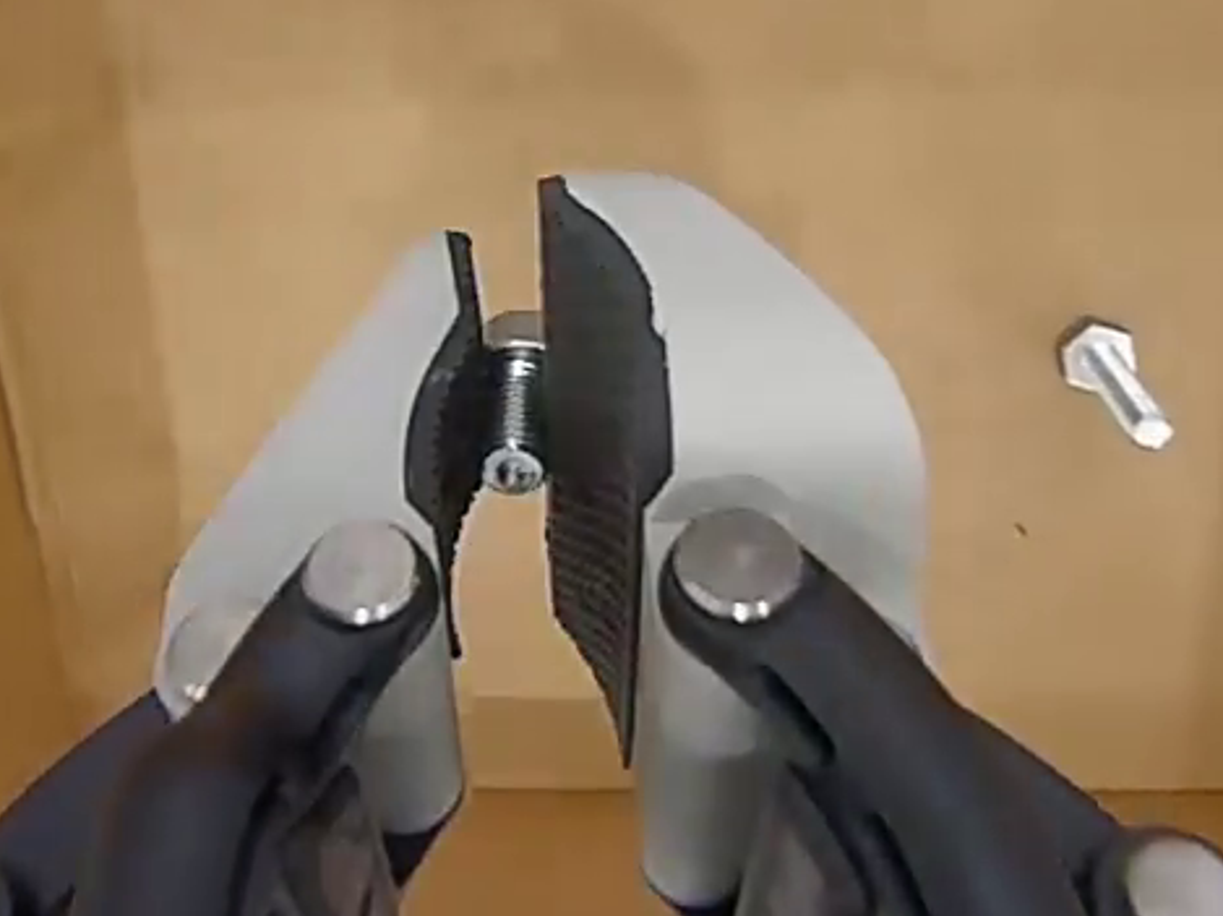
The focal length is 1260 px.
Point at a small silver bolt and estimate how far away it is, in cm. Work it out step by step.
Pixel: (1091, 353)
Endpoints: (1066, 330), (1171, 424)
Size in pixels = sqrt((1171 - 1066)**2 + (424 - 330)**2) = 141 px
Actual size ~ 2.7 cm
Distance from the camera = focal length * actual size / size in pixels = 1260 * 2.7 / 141 = 24.1 cm
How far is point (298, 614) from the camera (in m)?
0.085
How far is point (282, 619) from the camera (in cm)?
8.4
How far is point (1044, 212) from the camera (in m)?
0.244
